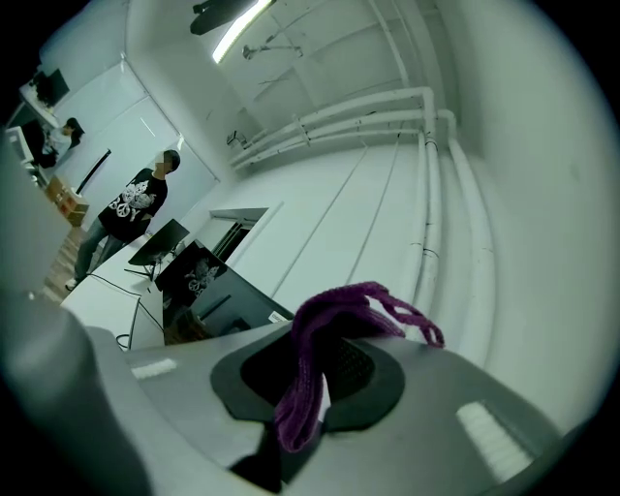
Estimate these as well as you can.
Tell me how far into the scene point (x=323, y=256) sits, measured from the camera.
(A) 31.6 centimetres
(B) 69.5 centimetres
B
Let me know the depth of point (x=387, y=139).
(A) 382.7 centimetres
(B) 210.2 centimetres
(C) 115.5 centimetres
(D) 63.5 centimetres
C
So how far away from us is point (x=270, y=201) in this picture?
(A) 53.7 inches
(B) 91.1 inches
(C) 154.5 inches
A
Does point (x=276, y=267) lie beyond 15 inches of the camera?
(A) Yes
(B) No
A
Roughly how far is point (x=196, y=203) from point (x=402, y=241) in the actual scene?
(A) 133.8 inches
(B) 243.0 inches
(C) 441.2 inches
A
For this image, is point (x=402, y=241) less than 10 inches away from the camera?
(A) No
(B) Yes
A
